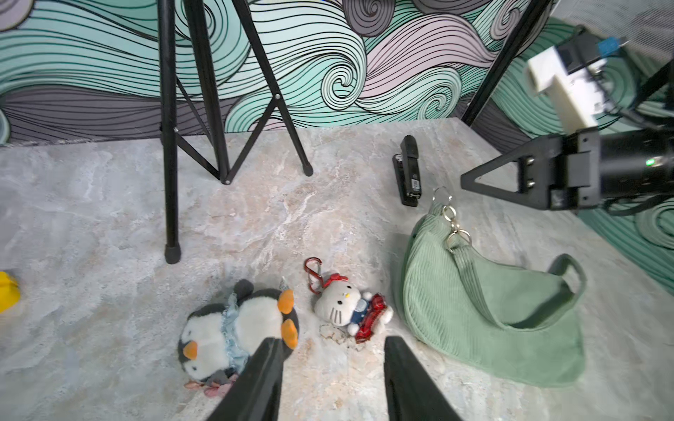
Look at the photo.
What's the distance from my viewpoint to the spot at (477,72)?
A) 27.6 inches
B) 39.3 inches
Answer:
A) 27.6 inches
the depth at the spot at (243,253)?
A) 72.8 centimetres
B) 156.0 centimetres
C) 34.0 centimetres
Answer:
C) 34.0 centimetres
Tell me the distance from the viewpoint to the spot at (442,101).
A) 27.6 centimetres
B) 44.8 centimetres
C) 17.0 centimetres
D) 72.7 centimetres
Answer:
D) 72.7 centimetres
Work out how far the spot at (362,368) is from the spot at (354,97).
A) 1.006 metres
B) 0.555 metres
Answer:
B) 0.555 metres
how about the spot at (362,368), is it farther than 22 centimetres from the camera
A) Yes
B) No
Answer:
A) Yes
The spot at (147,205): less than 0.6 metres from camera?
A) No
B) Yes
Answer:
B) Yes
